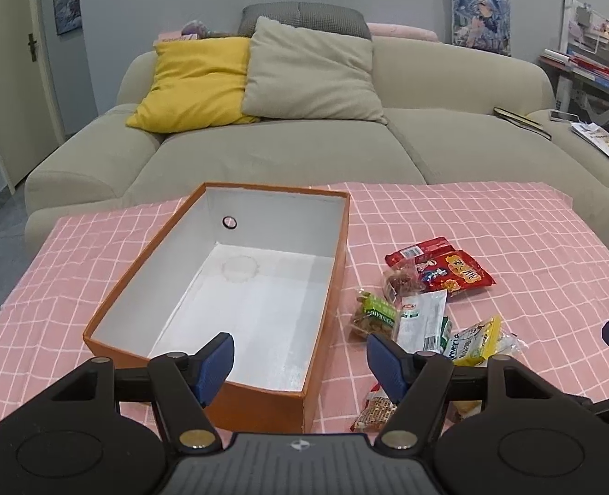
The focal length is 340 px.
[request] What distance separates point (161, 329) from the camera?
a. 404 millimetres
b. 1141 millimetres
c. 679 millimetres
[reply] a
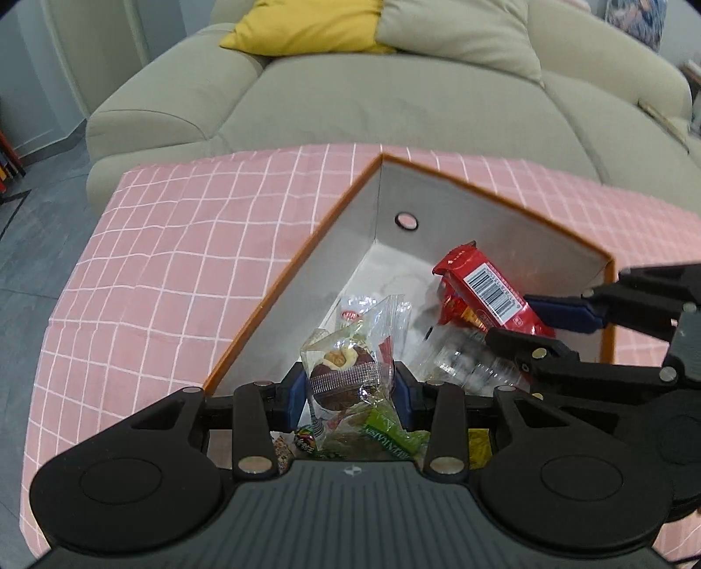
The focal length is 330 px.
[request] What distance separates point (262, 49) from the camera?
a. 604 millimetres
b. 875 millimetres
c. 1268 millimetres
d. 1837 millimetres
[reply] a
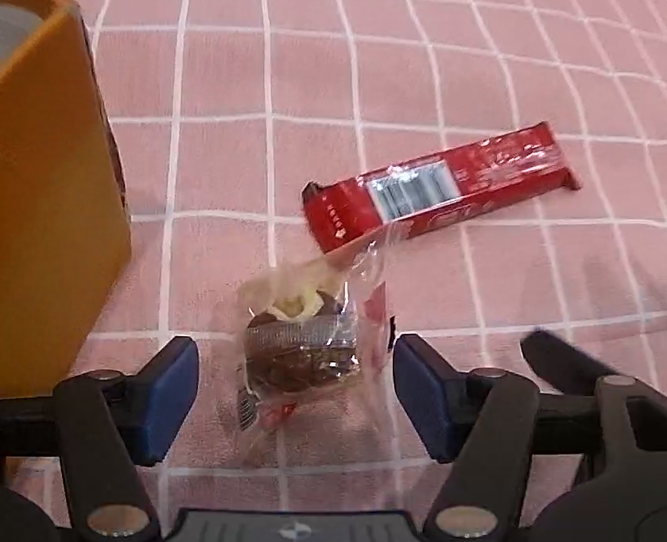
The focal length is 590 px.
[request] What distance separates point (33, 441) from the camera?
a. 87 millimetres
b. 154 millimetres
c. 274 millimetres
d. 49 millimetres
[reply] a
